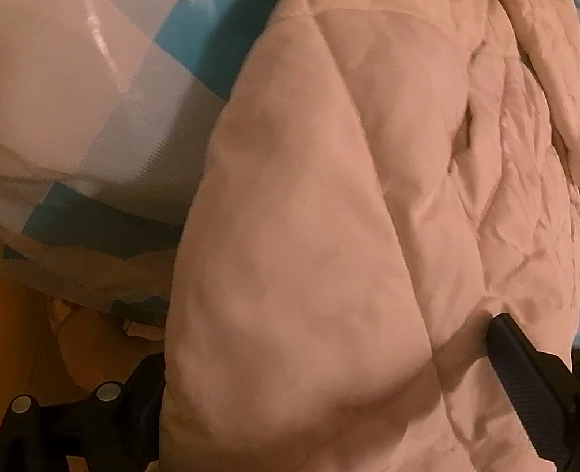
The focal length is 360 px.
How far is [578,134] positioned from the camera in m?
0.304

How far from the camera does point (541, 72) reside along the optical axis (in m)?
0.240

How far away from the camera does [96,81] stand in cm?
7.1

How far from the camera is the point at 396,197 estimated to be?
8.2 centimetres

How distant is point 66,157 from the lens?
0.079 metres

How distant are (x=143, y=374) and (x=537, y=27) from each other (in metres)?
0.350

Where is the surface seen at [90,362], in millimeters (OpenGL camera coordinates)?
(-230, -141, -338)

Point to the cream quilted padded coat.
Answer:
(353, 219)

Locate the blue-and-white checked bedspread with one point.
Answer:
(64, 34)

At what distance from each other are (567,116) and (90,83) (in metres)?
0.406

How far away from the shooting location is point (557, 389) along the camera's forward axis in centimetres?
6.6

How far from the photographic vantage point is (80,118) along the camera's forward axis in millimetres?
74

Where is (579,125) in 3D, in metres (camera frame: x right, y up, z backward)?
(0.332, 0.130, -0.299)

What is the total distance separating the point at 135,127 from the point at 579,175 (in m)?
0.499

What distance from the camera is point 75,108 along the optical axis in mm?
72
